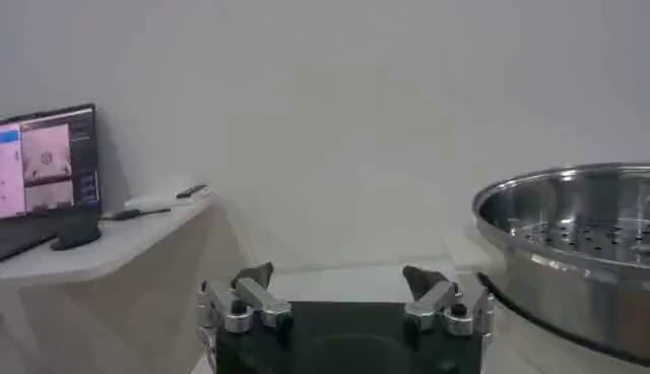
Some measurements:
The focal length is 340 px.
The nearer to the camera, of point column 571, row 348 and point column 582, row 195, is point column 571, row 348.
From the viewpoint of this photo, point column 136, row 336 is 92.4 centimetres away.
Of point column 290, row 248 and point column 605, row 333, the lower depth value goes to point column 605, row 333.
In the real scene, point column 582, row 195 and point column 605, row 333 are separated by 25.7 centimetres, point to point.
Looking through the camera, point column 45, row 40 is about 78.4 centimetres away.
